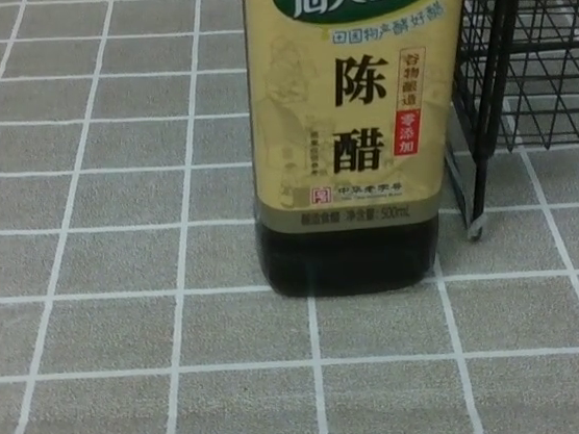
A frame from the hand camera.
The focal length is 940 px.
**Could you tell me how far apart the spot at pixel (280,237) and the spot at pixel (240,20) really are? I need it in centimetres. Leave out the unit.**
23.3

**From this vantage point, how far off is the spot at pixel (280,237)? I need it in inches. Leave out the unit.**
12.6

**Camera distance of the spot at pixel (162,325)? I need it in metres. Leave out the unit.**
0.332

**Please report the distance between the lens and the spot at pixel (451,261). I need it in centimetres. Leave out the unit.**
36.1

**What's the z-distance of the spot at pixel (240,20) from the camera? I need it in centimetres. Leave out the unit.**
52.2

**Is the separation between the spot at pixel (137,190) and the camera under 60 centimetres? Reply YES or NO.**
YES

